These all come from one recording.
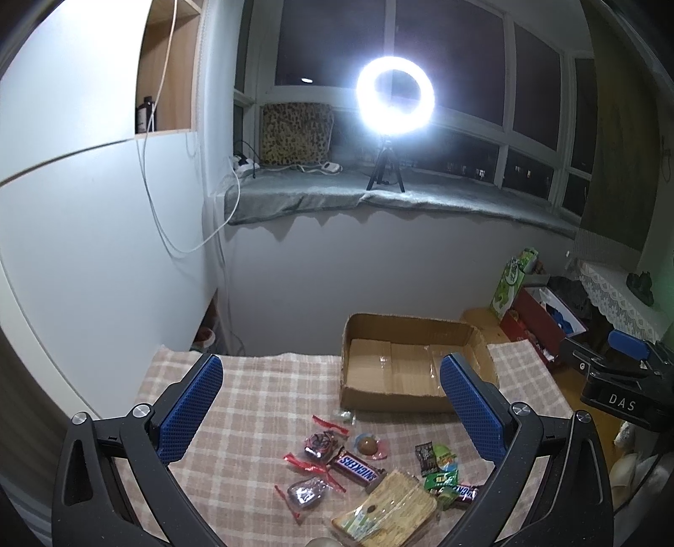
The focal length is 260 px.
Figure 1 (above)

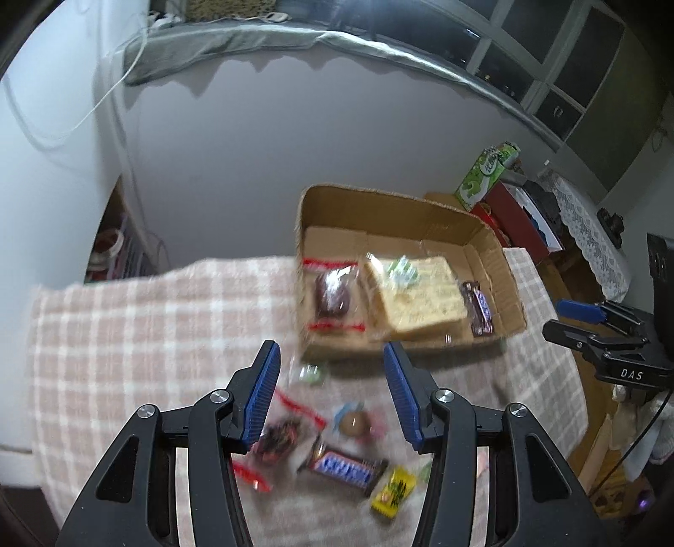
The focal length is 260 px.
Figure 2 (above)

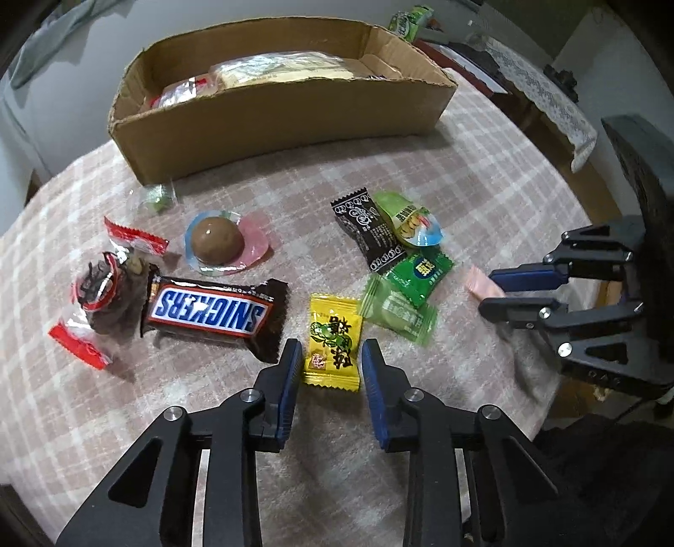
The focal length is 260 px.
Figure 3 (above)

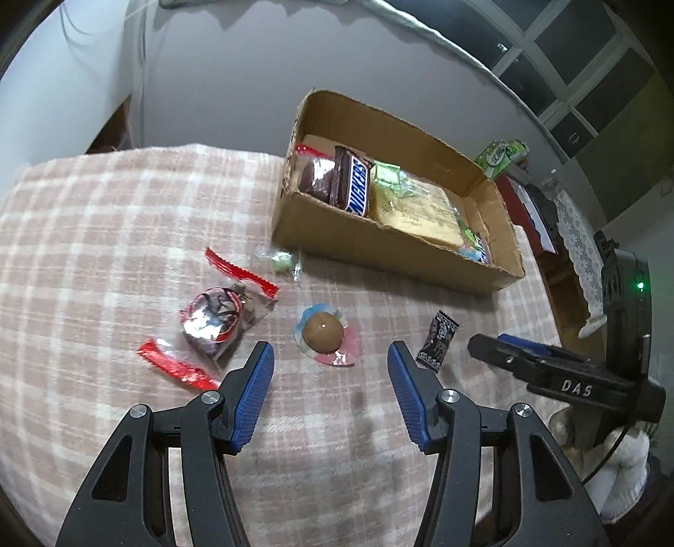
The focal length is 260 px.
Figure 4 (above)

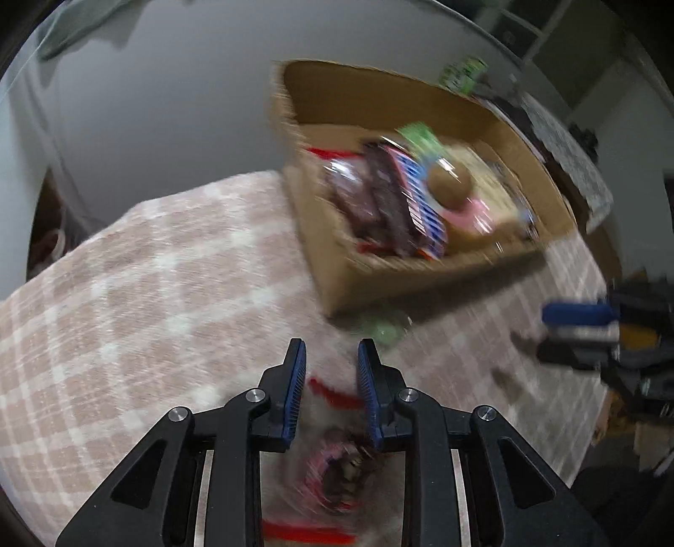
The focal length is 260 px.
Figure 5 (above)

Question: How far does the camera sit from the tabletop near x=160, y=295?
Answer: 4.6 inches

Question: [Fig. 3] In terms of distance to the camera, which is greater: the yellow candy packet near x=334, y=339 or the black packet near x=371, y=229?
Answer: the black packet

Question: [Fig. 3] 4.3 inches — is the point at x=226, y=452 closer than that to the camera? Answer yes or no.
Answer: yes

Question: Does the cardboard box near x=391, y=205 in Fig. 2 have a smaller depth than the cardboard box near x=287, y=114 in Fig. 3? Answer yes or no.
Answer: no

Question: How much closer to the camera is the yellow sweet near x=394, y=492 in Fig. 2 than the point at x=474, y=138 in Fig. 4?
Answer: 20.3 inches

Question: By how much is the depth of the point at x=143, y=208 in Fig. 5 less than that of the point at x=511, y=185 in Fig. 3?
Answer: 3.1 inches

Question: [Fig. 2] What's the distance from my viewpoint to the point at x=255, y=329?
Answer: 9.2 inches

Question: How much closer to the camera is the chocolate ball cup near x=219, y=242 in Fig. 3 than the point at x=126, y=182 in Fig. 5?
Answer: 12.6 inches

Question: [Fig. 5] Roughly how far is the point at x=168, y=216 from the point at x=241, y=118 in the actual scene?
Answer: 20.0 inches

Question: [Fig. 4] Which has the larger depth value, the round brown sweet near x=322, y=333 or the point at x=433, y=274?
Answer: the point at x=433, y=274

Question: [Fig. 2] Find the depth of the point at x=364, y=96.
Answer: 19.7 inches

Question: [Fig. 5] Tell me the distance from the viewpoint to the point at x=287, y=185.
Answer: 6.6 inches

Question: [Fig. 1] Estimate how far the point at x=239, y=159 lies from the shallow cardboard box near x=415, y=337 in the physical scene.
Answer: 36.7 inches

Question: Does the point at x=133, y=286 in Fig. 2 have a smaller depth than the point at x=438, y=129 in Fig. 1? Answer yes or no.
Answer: yes

